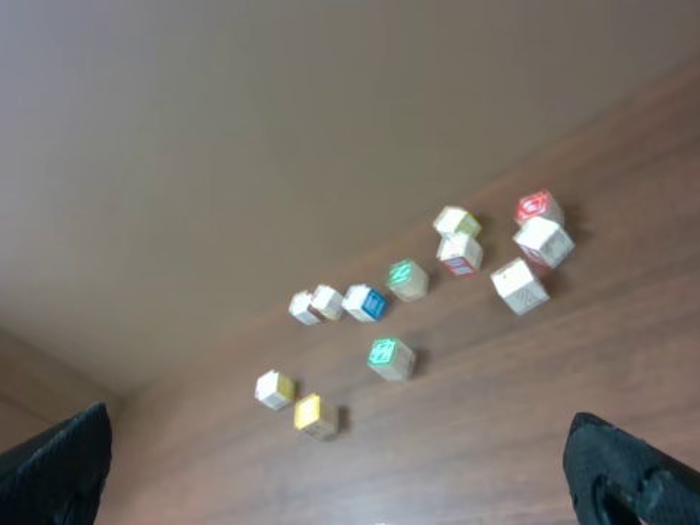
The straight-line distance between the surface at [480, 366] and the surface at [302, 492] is 21.8 cm.
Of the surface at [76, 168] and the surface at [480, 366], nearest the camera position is the surface at [480, 366].
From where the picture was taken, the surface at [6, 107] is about 56.1 cm away.
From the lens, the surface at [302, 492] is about 46.6 cm away.
